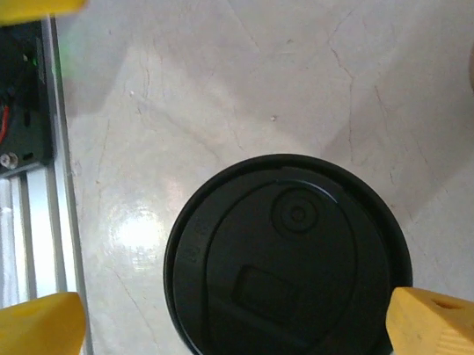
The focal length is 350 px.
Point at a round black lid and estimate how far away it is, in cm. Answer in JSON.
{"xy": [288, 258], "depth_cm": 12.0}
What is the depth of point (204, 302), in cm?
12.1
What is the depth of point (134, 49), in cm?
29.7
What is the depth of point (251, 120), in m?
0.256
